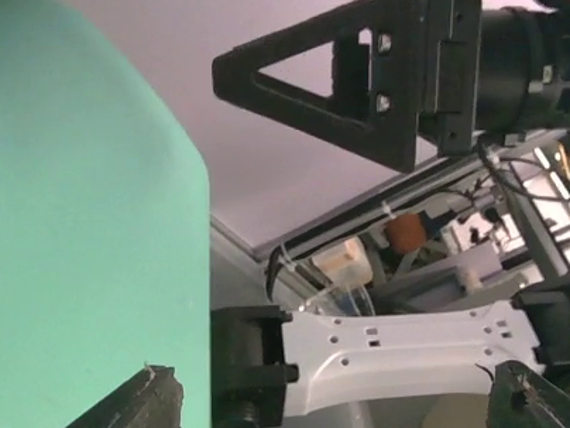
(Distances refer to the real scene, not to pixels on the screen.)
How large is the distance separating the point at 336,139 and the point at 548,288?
316 mm

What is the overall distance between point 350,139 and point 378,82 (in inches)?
0.89

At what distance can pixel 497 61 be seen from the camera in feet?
0.747

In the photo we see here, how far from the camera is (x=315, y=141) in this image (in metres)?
0.681

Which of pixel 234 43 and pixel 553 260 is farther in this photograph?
pixel 553 260

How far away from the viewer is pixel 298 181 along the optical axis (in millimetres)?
729

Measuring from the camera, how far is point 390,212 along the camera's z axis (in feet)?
2.486

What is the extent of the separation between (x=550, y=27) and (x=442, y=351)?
247 millimetres

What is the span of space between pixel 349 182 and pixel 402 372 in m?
0.387

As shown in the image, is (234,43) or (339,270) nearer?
(234,43)

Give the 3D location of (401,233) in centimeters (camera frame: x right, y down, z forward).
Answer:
(31.3, 5.3, 146.7)

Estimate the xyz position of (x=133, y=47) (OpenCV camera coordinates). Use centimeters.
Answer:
(-14.7, -16.2, 54.7)

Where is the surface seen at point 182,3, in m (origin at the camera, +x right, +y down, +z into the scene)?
(-0.095, -0.197, 0.521)

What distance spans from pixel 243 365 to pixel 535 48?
26.9cm

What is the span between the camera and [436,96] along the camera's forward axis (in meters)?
0.192

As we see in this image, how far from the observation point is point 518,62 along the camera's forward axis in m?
0.229

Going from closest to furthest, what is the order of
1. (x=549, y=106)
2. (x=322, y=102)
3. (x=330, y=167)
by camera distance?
(x=322, y=102), (x=549, y=106), (x=330, y=167)

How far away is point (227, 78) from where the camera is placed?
203mm

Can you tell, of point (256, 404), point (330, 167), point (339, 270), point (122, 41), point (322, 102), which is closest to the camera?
point (322, 102)

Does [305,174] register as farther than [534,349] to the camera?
Yes

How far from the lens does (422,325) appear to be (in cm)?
41.6

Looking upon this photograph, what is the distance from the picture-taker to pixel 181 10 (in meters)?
0.527

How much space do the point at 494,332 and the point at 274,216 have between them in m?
0.415
